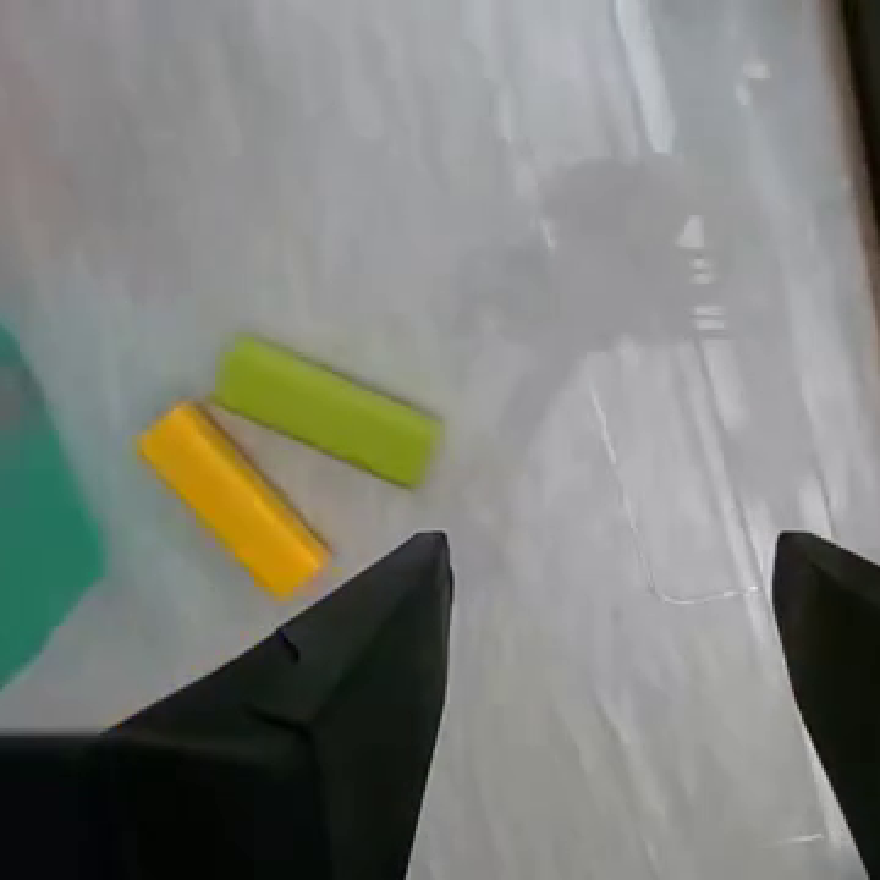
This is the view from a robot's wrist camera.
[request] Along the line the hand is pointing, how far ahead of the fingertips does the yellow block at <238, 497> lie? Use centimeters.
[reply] 16.0 cm
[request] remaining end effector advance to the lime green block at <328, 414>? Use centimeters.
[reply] 16.2 cm
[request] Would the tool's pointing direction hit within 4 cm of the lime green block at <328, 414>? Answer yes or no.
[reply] no
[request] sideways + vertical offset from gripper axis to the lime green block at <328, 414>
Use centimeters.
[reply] 7.9 cm to the left / 3.1 cm down
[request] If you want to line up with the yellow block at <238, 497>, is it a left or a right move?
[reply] left
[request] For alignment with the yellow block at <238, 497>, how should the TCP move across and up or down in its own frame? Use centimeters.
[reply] 11.4 cm to the left / 6.2 cm down
